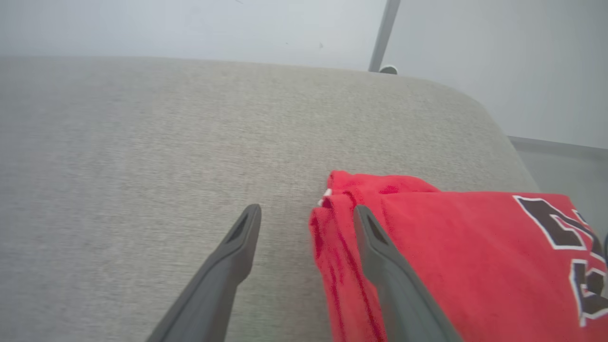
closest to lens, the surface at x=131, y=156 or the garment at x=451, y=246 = The garment at x=451, y=246
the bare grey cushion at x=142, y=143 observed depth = 7.8 in
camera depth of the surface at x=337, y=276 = 5.0 in
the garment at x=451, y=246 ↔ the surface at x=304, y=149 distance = 5.2 in
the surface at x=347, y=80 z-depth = 11.9 in
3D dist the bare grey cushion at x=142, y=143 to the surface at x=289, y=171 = 5.1 in
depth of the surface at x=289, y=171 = 7.7 in
